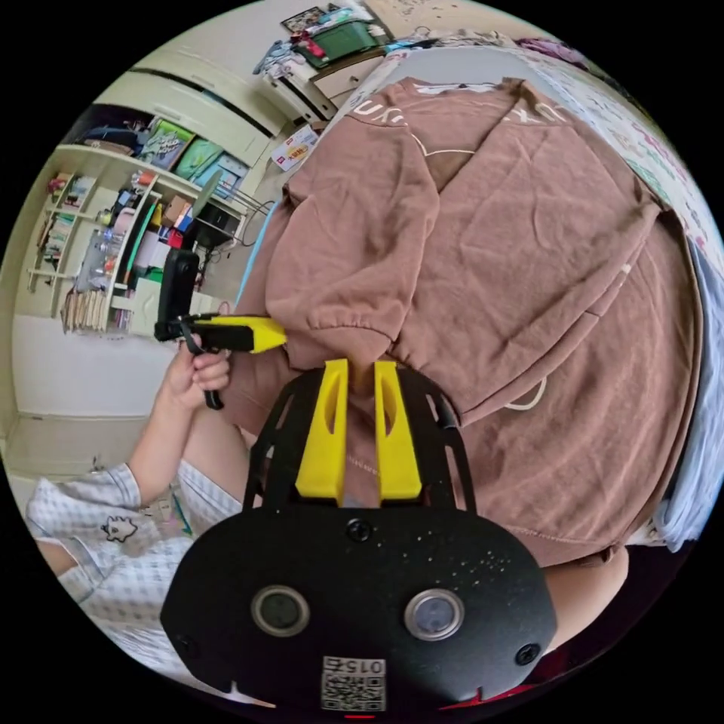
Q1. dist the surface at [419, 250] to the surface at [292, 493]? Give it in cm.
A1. 17.4 cm

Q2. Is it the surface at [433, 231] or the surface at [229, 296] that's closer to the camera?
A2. The surface at [433, 231]

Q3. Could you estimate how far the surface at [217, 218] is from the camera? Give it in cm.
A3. 112.3 cm

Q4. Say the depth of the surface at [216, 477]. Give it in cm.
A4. 26.8 cm

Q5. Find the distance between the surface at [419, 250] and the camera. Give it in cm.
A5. 15.0 cm

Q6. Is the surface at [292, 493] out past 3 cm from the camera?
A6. Yes

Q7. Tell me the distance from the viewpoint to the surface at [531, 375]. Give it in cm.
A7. 11.9 cm

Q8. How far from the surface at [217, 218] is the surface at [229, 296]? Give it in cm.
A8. 64.8 cm

